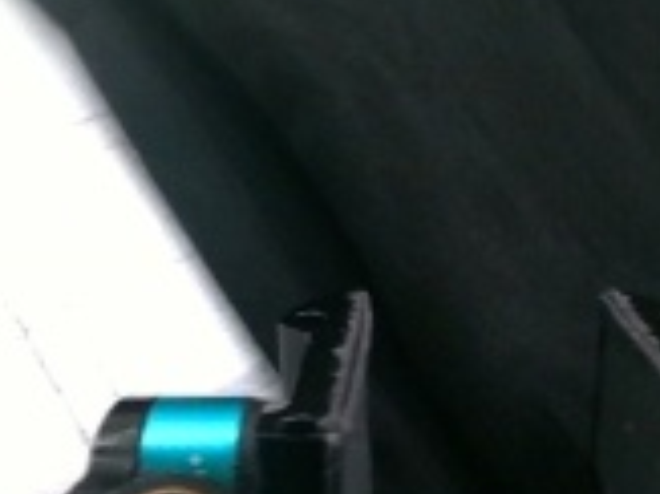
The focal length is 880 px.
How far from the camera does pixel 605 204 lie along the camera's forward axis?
0.421 feet

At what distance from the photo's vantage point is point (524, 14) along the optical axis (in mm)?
158

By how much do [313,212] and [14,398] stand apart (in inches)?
1.78

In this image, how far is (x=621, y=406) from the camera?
0.087 m

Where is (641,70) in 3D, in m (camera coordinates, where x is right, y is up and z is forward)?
(0.055, 0.031, 0.154)

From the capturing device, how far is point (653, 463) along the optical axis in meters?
0.078

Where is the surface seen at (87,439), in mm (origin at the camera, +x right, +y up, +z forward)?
(-31, -24, 112)

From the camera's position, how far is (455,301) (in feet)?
0.344

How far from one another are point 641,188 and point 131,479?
3.63 inches

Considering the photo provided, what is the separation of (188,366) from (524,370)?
0.046 m

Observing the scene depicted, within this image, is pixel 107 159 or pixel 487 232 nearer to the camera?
pixel 487 232

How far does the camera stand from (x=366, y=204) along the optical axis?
0.113 meters

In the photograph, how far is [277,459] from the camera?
0.225 ft

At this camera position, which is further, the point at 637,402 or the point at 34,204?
the point at 34,204

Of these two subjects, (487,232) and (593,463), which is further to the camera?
(487,232)

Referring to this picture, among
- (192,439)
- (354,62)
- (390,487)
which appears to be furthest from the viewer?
(354,62)

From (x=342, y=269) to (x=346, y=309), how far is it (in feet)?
0.064

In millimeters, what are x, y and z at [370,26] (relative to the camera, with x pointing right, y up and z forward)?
(7, 34, 142)

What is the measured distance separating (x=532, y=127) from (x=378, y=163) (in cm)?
3.3

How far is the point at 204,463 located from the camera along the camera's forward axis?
0.242 ft

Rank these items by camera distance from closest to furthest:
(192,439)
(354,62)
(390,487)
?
(192,439)
(390,487)
(354,62)

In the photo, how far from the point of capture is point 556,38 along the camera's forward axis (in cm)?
15.5

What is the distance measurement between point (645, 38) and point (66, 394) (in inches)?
4.62
